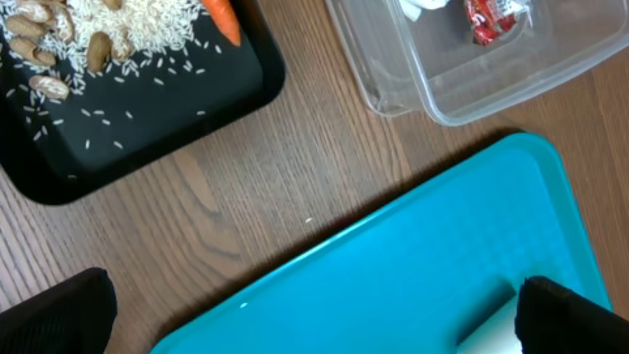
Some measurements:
1. Someone wants to drag the teal tray at x=369, y=308 to the black tray at x=183, y=109. Do they drag it right or left in the picture?
A: right
B: left
B
2. Moving forward 39 cm, would the gripper's fingertips stop short of the teal tray at x=369, y=308?
A: Yes
B: No
B
3. On the screen, to get to the black tray at x=183, y=109, which vertical direction does the teal tray at x=369, y=308 need to take?
A: down
B: up
B
